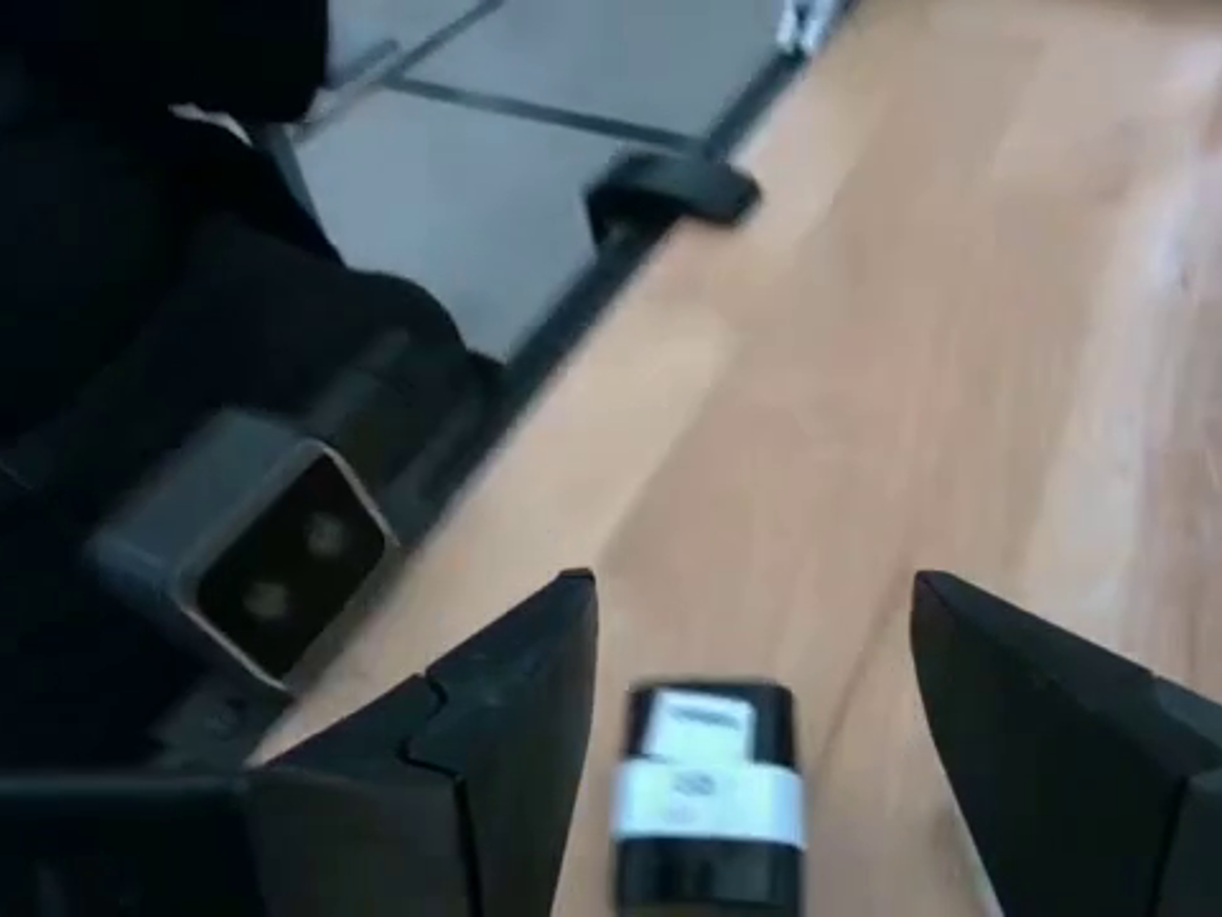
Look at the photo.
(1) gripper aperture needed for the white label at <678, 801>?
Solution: About 1.2 cm, judging by the image.
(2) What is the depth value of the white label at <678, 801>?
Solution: 13.7 cm.
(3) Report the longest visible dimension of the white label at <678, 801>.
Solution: Looks like 3.1 cm.
